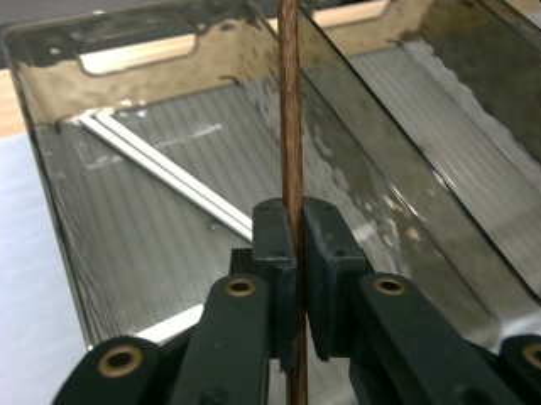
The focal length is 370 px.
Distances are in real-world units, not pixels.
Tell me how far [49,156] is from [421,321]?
0.652ft

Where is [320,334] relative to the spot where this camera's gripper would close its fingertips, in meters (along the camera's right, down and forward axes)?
(0.005, 0.023, -0.030)

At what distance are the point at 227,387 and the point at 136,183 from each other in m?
0.224

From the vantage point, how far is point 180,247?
232mm

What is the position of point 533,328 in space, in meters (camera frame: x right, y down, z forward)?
(0.173, 0.083, 0.243)

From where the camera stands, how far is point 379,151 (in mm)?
229

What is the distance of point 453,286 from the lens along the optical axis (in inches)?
7.14

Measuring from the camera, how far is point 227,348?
5.5cm

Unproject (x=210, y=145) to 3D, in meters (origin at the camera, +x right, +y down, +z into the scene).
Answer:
(-0.046, -0.043, 0.277)

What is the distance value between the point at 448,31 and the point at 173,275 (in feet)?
1.077

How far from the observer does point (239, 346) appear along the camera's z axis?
0.056 metres

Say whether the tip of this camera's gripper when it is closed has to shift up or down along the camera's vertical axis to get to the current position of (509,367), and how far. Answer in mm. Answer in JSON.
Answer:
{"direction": "down", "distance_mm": 18}

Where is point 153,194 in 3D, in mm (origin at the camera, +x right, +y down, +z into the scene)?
(-80, -5, 248)

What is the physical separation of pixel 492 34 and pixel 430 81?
0.201ft

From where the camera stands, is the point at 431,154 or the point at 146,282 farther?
the point at 431,154

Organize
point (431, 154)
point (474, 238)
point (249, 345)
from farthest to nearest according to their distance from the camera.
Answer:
1. point (431, 154)
2. point (474, 238)
3. point (249, 345)

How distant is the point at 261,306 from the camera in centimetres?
6.6

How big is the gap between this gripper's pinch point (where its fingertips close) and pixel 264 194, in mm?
149

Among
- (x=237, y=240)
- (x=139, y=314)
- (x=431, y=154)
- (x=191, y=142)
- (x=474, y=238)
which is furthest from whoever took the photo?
(x=431, y=154)

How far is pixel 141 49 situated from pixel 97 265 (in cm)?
15.4

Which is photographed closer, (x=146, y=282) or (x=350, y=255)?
(x=350, y=255)

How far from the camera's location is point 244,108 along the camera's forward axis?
301 mm

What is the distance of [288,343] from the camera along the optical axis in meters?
0.079

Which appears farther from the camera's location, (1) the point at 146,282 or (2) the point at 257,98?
(2) the point at 257,98

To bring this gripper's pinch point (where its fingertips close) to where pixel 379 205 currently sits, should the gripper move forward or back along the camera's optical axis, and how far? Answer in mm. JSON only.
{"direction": "forward", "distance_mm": 90}

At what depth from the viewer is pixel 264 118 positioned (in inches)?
11.52

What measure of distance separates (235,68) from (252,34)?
0.041m
